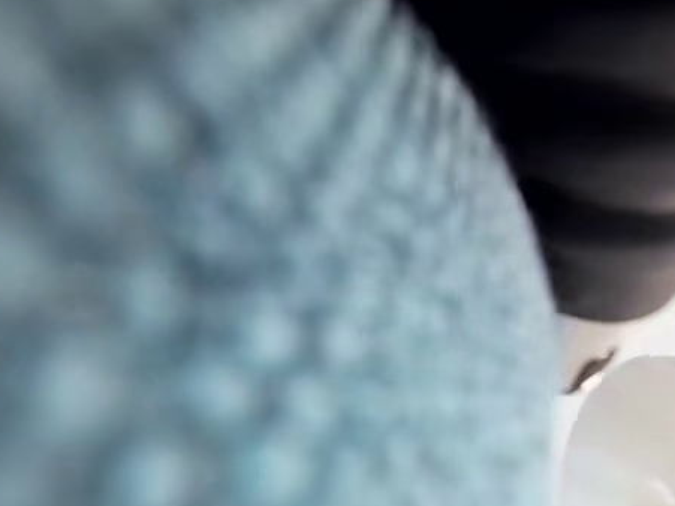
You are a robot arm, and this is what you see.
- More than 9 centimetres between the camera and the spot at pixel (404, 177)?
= no
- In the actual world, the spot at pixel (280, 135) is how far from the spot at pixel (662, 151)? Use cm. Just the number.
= 8.5
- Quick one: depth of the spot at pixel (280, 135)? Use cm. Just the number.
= 4.9
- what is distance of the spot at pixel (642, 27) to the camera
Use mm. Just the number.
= 80
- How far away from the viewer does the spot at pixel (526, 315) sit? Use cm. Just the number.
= 6.5
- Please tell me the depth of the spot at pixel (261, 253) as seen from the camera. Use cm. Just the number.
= 6.6
